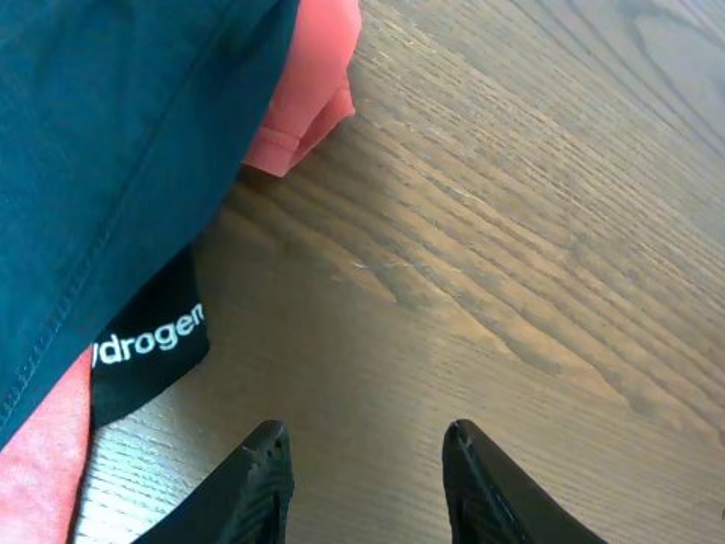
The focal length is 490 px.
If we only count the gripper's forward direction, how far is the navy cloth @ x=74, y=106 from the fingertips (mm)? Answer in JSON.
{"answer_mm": 88}

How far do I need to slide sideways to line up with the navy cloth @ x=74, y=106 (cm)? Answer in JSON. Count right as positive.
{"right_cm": -9.1}

